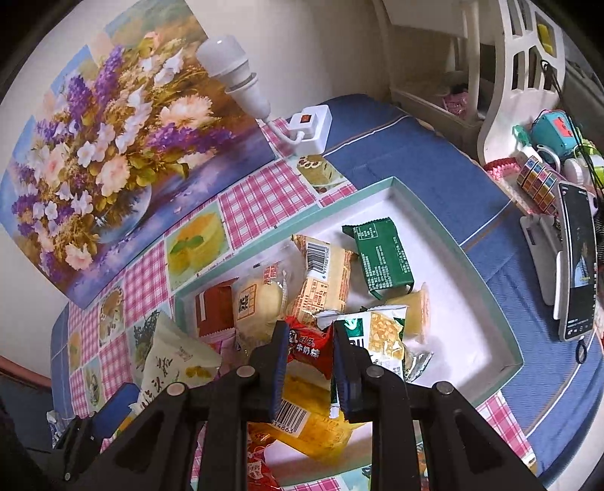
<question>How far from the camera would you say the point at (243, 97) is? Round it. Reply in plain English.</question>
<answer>I'd estimate 18 cm.</answer>
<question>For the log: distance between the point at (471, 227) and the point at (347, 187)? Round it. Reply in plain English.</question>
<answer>approx 16 cm</answer>
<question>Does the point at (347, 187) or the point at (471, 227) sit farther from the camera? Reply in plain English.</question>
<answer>The point at (347, 187) sits farther back.</answer>
